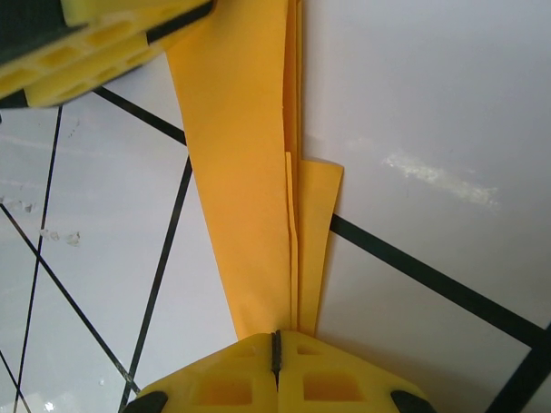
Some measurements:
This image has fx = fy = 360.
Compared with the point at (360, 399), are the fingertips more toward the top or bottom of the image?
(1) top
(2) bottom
(1)
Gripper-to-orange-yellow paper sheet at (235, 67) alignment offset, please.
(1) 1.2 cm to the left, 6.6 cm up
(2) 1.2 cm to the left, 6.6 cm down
(1)
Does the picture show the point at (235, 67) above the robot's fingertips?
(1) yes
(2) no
(1)
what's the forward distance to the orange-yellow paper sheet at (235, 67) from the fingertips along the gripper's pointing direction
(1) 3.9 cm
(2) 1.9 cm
(1)
